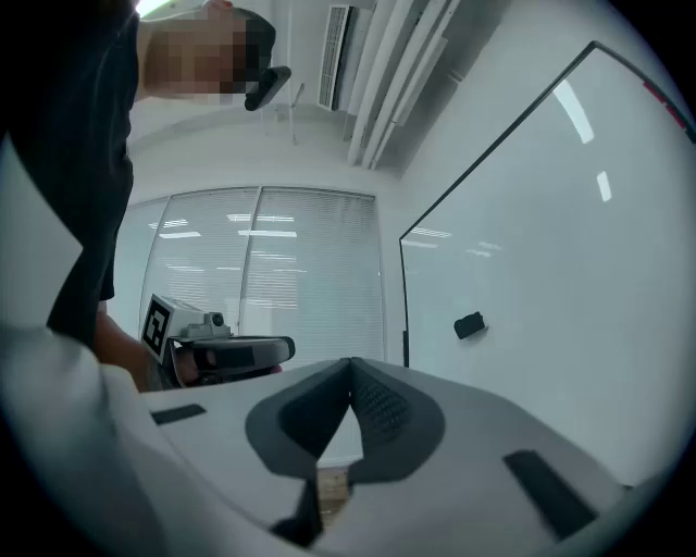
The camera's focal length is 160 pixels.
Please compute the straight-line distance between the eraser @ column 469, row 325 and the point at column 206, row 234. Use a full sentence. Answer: The 3D distance between the eraser @ column 469, row 325 and the point at column 206, row 234 comes to 1.882 meters.
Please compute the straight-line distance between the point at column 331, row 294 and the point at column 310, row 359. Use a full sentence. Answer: The 3D distance between the point at column 331, row 294 and the point at column 310, row 359 comes to 0.519 meters.
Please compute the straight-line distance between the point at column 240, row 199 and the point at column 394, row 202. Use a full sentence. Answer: The 3D distance between the point at column 240, row 199 and the point at column 394, row 202 comes to 1.488 meters.
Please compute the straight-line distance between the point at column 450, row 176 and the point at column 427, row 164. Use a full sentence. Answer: The 3D distance between the point at column 450, row 176 and the point at column 427, row 164 comes to 0.352 meters.
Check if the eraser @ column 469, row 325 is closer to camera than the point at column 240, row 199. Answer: Yes
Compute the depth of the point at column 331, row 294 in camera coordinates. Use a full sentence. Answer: Measured from the camera, the point at column 331, row 294 is 1.260 meters away.
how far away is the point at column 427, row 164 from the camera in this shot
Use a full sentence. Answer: Relative to the camera, the point at column 427, row 164 sits at a depth of 1.119 meters.
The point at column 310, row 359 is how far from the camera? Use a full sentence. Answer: The camera is separated from the point at column 310, row 359 by 1.128 meters.
